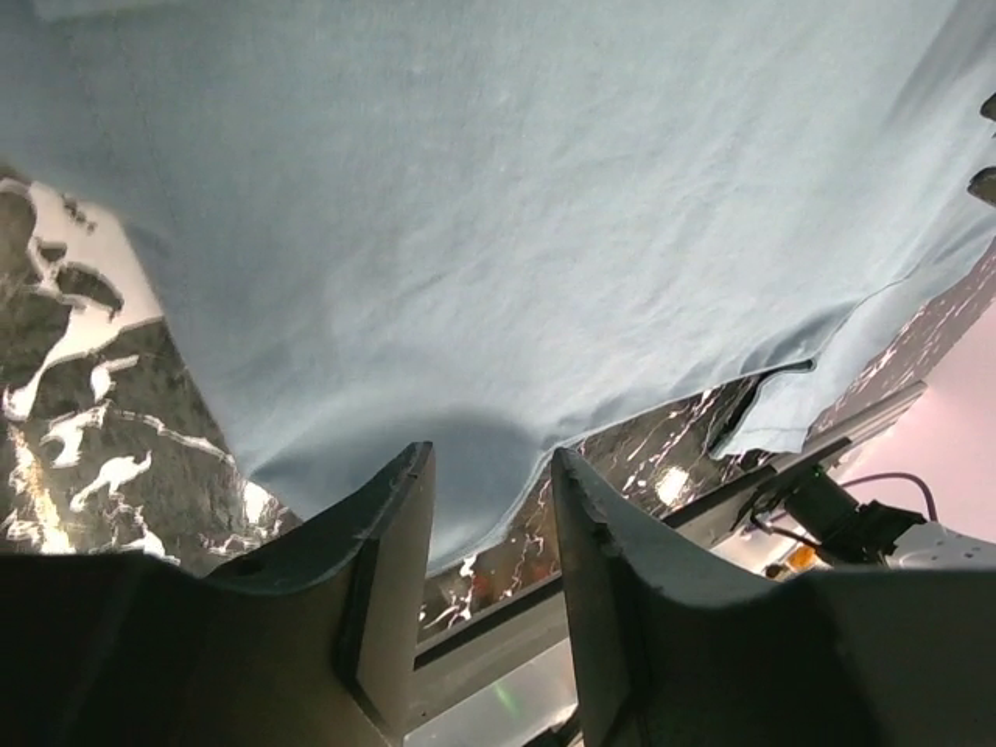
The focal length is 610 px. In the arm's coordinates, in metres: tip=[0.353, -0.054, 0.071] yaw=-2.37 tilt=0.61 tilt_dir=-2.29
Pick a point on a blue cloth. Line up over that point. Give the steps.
Blue cloth: pixel (489, 229)
Going straight down, the gripper lands at: (385, 327)
Offset right in the picture ≈ 0.036 m
Offset up in the picture ≈ 0.022 m
Picture right, in the arm's axes = (cos(yaw), sin(yaw)) = (cos(-2.37), sin(-2.37)) = (-0.717, -0.697)
Picture up, in the arm's axes = (-sin(yaw), cos(yaw)) = (0.697, -0.717)
Move = offset right · picture right + offset up · picture up = 0.036 · (-0.717, -0.697) + 0.022 · (0.697, -0.717) = (-0.010, -0.041) m
Goal = tip + move = (0.353, -0.054) + (-0.010, -0.041) = (0.343, -0.095) m
Length of the move = √((-0.010)² + (-0.041)²) = 0.042 m
Lined up already (within 0.02 m)? 0.042 ≥ 0.02, so no
